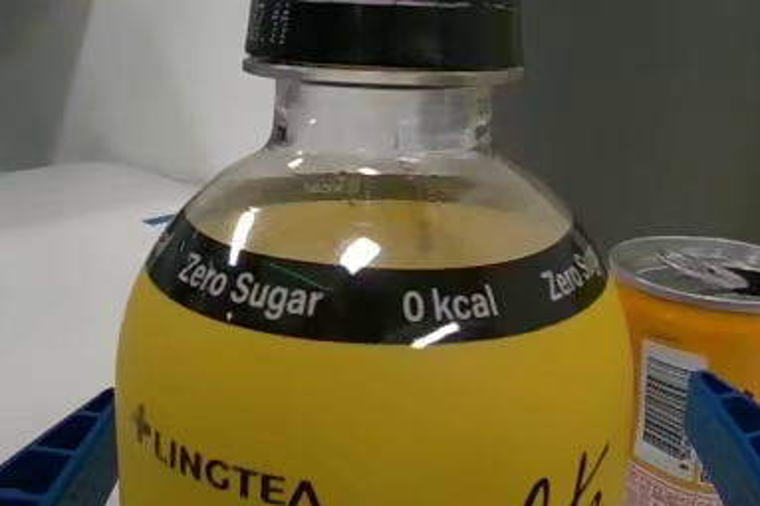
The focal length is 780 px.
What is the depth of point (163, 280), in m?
0.08
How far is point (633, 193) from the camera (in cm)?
33.3
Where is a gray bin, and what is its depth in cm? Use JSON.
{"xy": [639, 80], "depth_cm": 31.6}
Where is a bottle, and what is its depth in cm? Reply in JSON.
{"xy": [374, 437], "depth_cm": 6.8}
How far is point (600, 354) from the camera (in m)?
0.08
